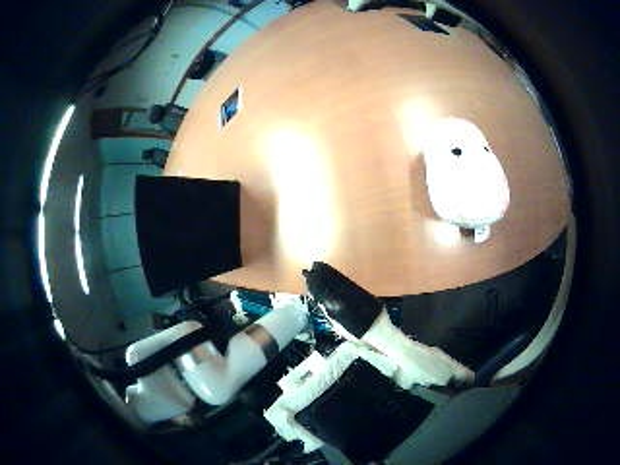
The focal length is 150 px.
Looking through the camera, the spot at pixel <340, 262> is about 27.3cm away.
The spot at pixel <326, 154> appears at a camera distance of 26.2cm.
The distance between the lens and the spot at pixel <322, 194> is 27.7cm.
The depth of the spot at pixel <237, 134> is 40.6cm.
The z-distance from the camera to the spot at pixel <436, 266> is 18.1cm.
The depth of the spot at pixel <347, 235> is 25.9cm.
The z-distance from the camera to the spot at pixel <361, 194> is 23.8cm.
